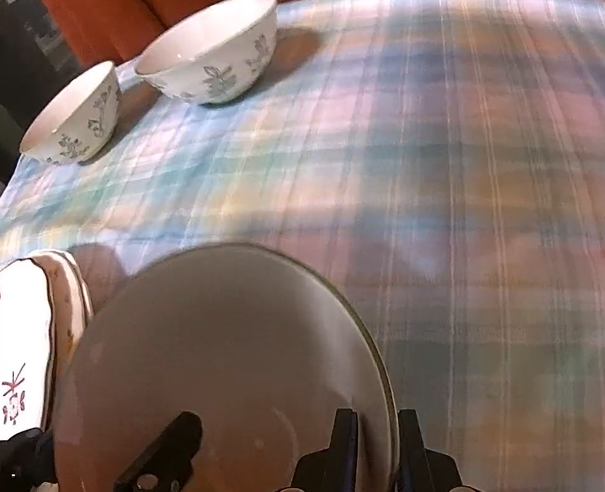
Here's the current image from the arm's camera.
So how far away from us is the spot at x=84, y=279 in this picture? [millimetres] 256 millimetres
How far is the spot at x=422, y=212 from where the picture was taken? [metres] 0.198 metres
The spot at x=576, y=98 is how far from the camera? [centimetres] 21.7 centimetres
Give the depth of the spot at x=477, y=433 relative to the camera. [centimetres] 13.1 centimetres
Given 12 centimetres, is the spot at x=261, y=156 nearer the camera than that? No
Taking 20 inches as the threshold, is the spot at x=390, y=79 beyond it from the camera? No
